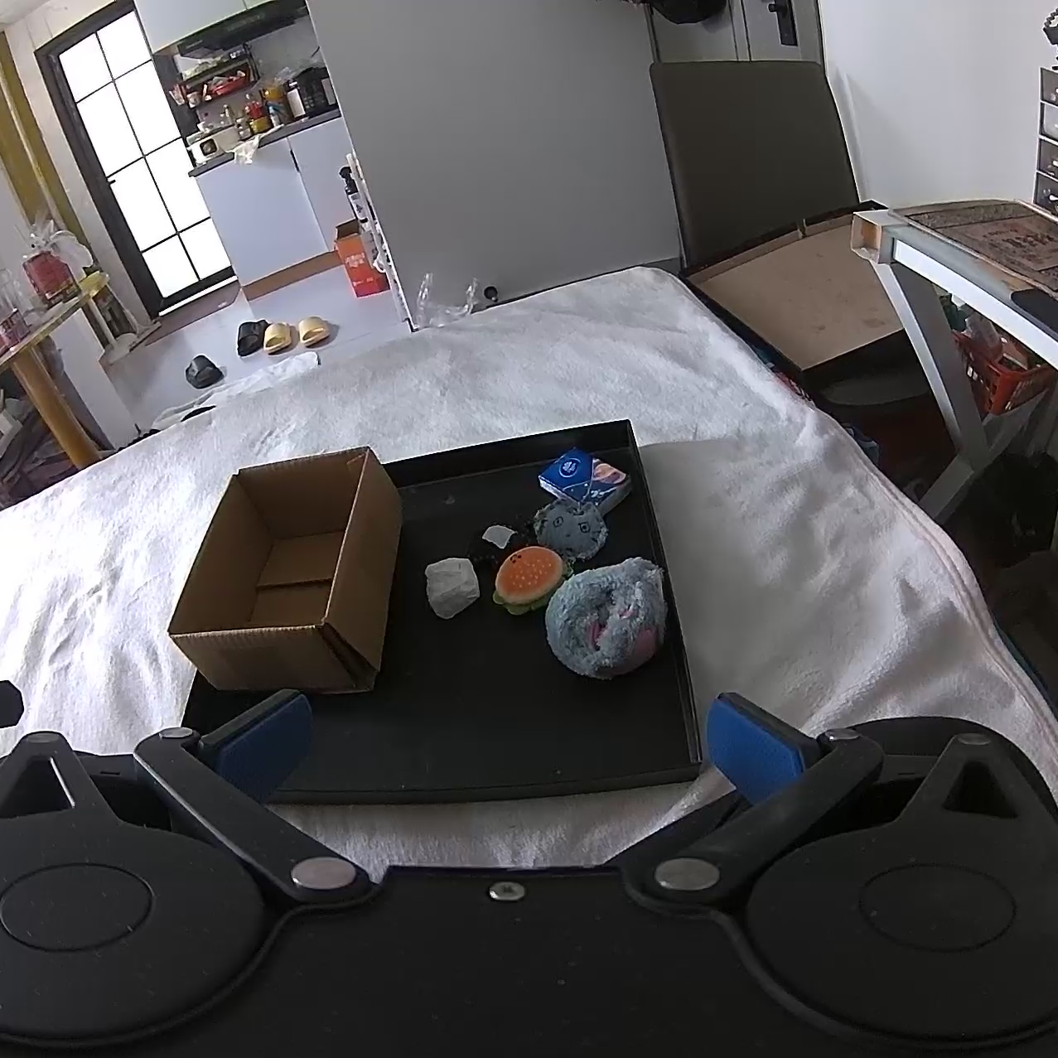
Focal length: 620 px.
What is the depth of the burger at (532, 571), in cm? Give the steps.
Actual size ≈ 5.7 cm
Edge pixels: (503, 608), (550, 550)
Apparent size = √((550 − 503)² + (608 − 550)²) = 75 px
Distance = focal length × actual size ÷ apparent size = 620 × 5.7 ÷ 75 = 47.1 cm
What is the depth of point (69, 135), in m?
1.989
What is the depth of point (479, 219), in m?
1.519
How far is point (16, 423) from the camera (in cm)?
126.9
